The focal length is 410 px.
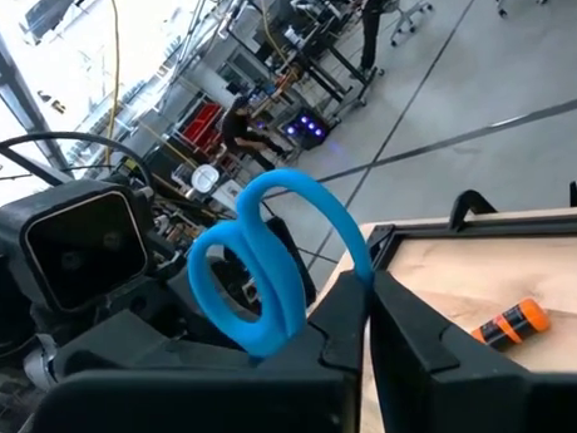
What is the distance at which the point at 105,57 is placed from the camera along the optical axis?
13.802ft

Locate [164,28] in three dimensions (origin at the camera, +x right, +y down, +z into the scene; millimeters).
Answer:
(-1299, -1999, 4485)

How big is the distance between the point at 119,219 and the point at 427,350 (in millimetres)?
161

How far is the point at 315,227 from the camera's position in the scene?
354.6 centimetres

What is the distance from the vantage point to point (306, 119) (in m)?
4.971

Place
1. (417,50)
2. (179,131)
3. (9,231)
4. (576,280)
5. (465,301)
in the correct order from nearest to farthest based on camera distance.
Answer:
(9,231)
(576,280)
(465,301)
(417,50)
(179,131)

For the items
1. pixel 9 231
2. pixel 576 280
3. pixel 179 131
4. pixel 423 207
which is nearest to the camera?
pixel 9 231

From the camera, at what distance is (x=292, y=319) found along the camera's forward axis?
107 mm

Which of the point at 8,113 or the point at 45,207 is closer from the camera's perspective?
the point at 45,207

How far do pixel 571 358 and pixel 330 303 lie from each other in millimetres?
404

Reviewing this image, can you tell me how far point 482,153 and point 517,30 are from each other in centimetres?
132.2

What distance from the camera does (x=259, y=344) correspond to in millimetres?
118

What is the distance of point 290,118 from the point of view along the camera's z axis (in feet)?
16.441

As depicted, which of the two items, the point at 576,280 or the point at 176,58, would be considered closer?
the point at 576,280

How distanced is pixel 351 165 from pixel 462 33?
5.390ft

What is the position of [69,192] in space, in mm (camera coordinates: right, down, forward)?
(-93, -10, 185)

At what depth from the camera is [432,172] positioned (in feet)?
8.531

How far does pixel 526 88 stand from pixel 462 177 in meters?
0.690

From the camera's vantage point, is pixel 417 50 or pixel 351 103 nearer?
pixel 417 50

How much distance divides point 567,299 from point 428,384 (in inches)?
17.60

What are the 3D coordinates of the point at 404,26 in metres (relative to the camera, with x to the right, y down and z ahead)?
(1.520, -2.471, 5.211)

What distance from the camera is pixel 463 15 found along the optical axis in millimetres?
4058

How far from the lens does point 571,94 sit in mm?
1966
